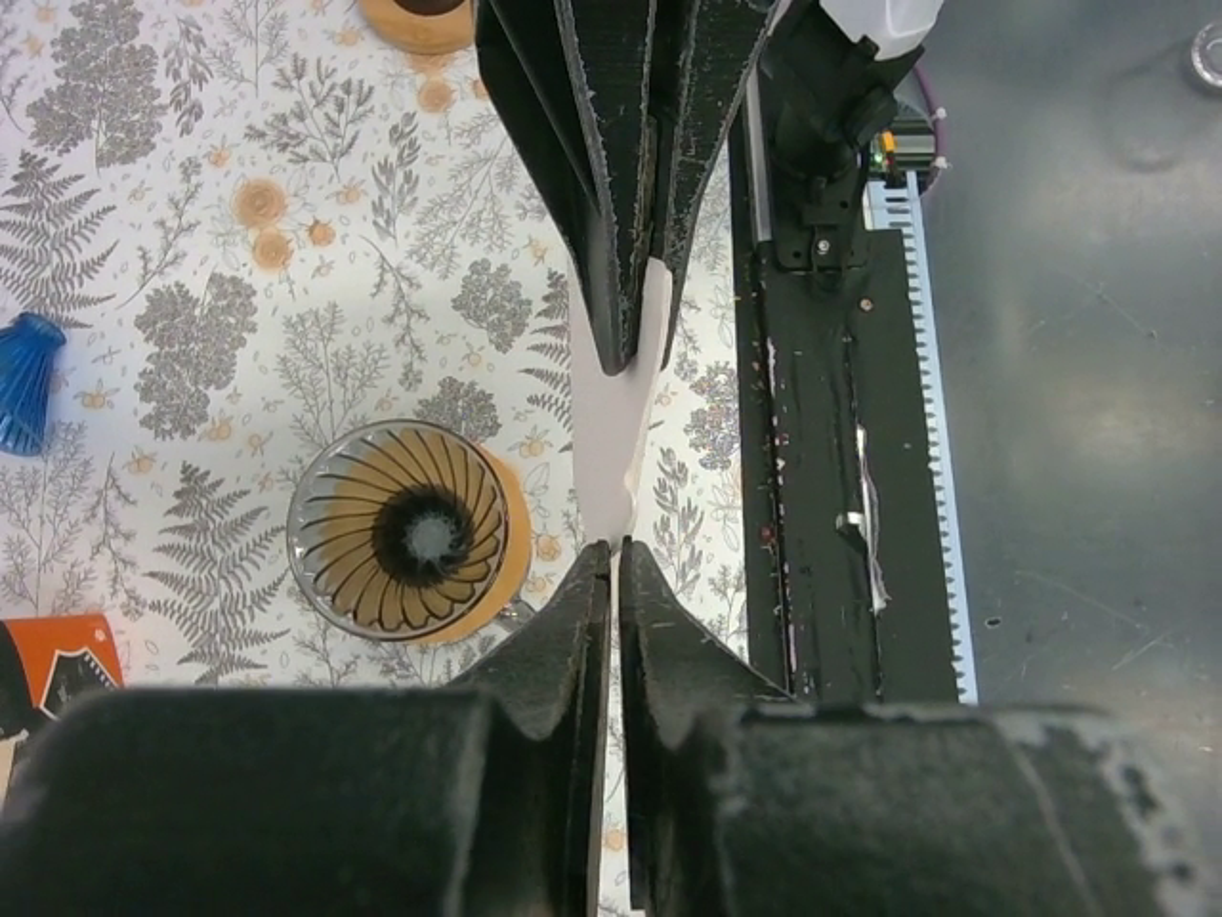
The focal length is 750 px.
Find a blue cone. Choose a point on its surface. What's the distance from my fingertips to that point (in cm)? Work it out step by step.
Where the fingertips would meet: at (612, 559), depth ≈ 14.9 cm
Blue cone: at (31, 342), depth ≈ 51.6 cm
Forward = object depth − fingertip depth = 51.6 − 14.9 = 36.7 cm
Right of the fingertips ≈ -41.0 cm
Down from the fingertips ≈ -10.2 cm
Straight-line distance = √(forward² + right² + down²) = √(36.7² + (-41.0)² + (-10.2)²) = 56.0 cm
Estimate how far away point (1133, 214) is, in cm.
58.0
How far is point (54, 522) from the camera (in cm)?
52.4
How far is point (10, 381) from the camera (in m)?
0.500
